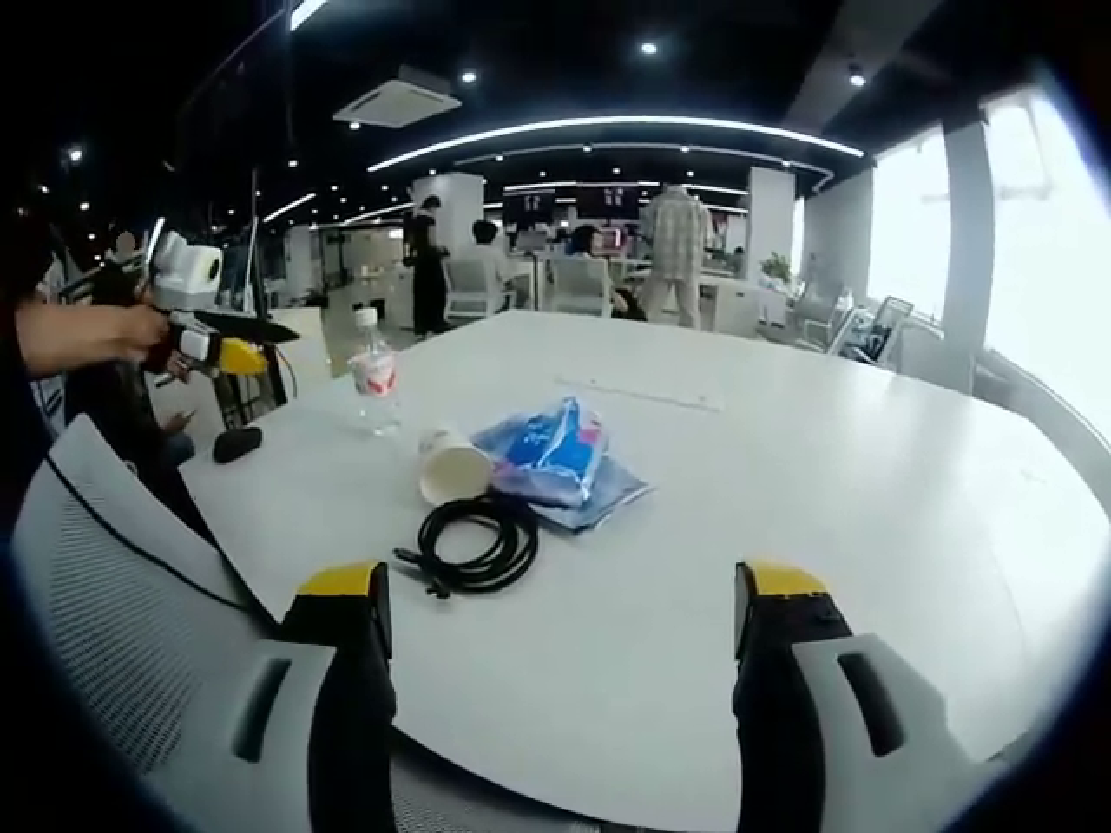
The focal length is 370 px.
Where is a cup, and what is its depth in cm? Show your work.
Location: (455, 465)
Endpoints: (420, 467), (492, 467)
Apparent span = 492 − 420 = 72 px
True span ≈ 7.2 cm
Depth = focal length × true span ÷ apparent span = 370 × 7.2 ÷ 72 = 37.0 cm
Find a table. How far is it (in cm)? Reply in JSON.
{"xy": [834, 486], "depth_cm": 36.5}
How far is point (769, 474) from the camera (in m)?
0.40
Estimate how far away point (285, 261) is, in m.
4.38
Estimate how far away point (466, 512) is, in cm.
33.6
